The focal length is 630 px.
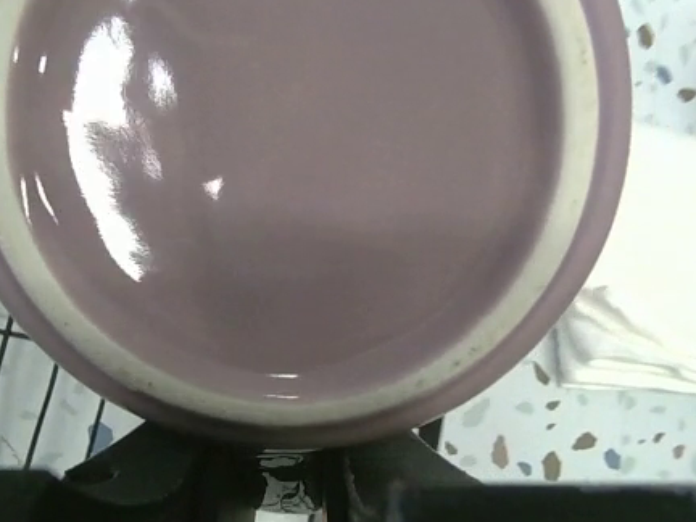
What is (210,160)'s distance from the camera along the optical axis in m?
0.077

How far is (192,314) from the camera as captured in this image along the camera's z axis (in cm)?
7.9

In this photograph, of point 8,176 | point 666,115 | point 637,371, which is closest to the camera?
point 8,176

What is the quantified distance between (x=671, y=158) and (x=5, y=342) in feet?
1.410

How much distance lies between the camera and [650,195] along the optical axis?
428 millimetres

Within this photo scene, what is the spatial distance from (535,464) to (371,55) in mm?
394

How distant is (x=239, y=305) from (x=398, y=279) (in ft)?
0.066

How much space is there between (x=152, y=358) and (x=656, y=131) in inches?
17.42

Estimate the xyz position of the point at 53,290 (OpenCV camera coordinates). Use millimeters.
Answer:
(-35, 4, 73)

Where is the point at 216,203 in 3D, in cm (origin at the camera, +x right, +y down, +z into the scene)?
(-1.6, -0.7, 7.8)

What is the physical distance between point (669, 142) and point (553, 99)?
0.416m

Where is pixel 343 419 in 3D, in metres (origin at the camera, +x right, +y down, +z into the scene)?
(-0.001, 0.020, 0.081)

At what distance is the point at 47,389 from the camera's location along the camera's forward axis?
1.058 ft

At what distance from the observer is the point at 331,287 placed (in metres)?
0.078

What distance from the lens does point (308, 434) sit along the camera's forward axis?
0.081 meters

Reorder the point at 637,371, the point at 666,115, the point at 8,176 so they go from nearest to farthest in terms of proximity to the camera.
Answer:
the point at 8,176
the point at 637,371
the point at 666,115

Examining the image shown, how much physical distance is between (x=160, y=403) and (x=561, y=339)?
378 mm

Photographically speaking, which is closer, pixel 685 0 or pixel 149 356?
pixel 149 356

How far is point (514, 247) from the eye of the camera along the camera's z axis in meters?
0.076

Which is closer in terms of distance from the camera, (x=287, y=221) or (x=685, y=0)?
(x=287, y=221)

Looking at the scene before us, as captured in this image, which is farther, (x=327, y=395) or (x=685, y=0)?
(x=685, y=0)

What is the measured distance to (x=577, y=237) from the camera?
2.99 inches

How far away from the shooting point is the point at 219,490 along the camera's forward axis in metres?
0.073
